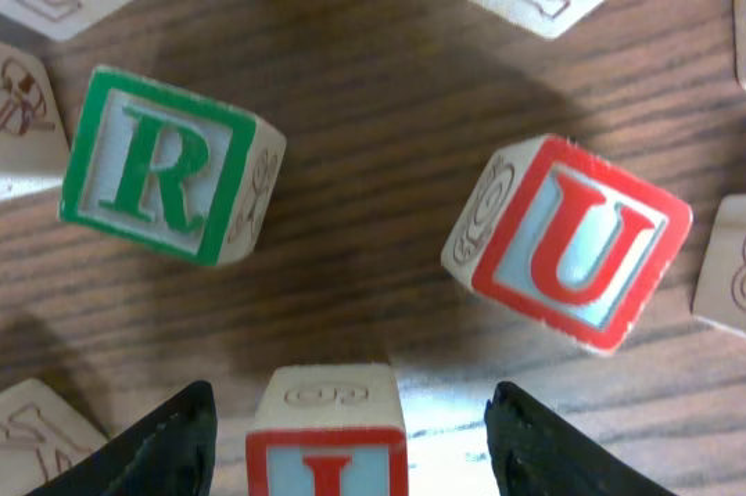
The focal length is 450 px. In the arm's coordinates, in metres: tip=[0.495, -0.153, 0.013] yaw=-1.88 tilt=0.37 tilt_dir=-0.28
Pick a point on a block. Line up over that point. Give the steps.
Block: pixel (570, 233)
Spot straight below the gripper: (342, 408)
Error right in the picture ≈ 0.039 m
Error up in the picture ≈ 0.038 m
Picture right, in the arm's axes = (cos(yaw), sin(yaw)) = (cos(-1.88), sin(-1.88)) = (-0.304, -0.953)
Picture up, in the arm's axes = (-sin(yaw), cos(yaw)) = (0.953, -0.304)
Move = error right * picture right + error up * picture up = 0.039 * (-0.304, -0.953) + 0.038 * (0.953, -0.304) = (0.024, -0.049) m
Target = tip + move = (0.495, -0.153) + (0.024, -0.049) = (0.519, -0.202) m
Distance to move = sqrt(0.024^2 + (-0.049)^2) = 0.055 m
Lined up already (within 0.02 m)? 0.055 >= 0.02, so no
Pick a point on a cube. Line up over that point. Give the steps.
Cube: pixel (326, 437)
Spot straight below the gripper: (342, 408)
Error right in the picture ≈ -0.003 m
Error up in the picture ≈ 0.001 m
Picture right, in the arm's axes = (cos(yaw), sin(yaw)) = (cos(-1.88), sin(-1.88)) = (-0.304, -0.953)
Picture up, in the arm's axes = (-sin(yaw), cos(yaw)) = (0.953, -0.304)
Move = error right * picture right + error up * picture up = -0.003 * (-0.304, -0.953) + 0.001 * (0.953, -0.304) = (0.002, 0.003) m
Target = tip + move = (0.495, -0.153) + (0.002, 0.003) = (0.497, -0.150) m
Distance to move = sqrt(0.002^2 + 0.003^2) = 0.004 m
Lined up already (within 0.02 m)? 0.004 < 0.02, so yes
